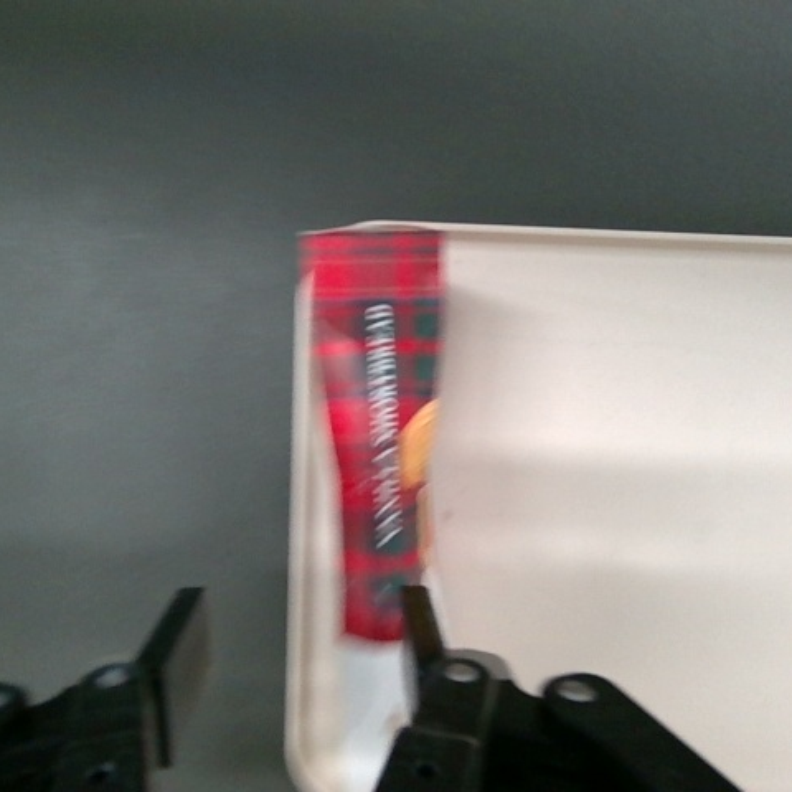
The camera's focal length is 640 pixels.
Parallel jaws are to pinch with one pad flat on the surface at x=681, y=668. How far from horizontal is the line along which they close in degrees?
approx. 90 deg
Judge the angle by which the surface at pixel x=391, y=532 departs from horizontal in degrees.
approx. 3 deg
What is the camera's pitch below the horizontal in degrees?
approx. 84 deg
